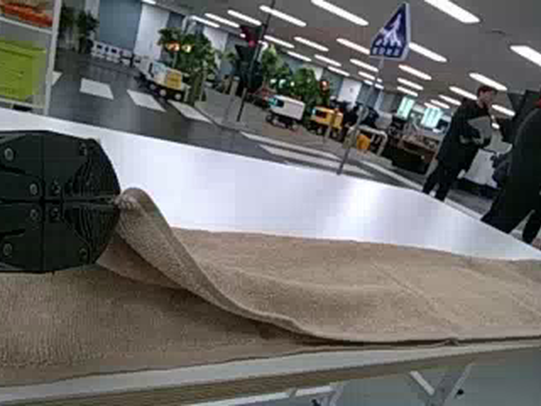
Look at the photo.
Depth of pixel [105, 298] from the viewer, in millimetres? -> Around 244 millimetres.
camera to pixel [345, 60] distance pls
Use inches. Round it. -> 282 inches from the camera.
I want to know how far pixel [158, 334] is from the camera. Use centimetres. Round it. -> That's 23 centimetres.
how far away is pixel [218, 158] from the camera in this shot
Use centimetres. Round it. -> The depth is 74 centimetres.
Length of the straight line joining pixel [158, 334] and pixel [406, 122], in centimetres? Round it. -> Straight line: 747 centimetres.
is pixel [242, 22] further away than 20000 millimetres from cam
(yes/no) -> no
